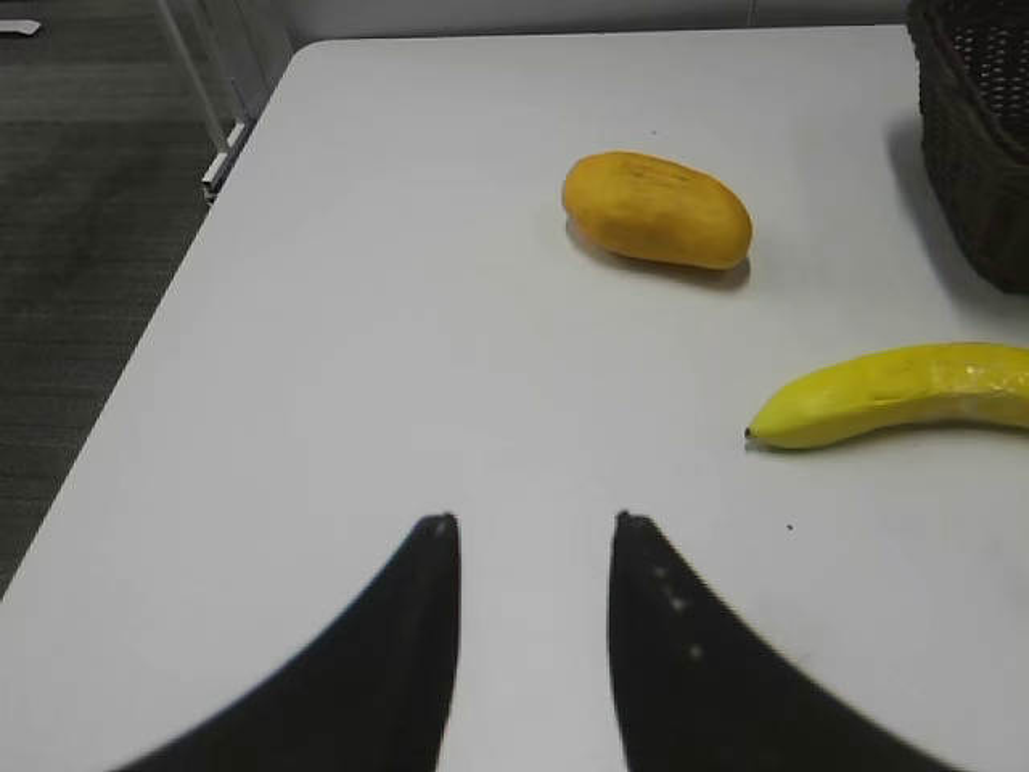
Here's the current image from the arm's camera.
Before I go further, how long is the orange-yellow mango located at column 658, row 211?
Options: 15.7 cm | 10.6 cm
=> 10.6 cm
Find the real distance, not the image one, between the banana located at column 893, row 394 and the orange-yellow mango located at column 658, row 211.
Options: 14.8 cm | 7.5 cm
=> 14.8 cm
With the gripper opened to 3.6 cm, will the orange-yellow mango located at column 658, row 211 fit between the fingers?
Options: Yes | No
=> No
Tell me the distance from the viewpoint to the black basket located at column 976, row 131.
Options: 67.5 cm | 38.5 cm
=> 38.5 cm
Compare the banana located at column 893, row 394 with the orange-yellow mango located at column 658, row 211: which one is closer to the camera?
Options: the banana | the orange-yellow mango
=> the banana
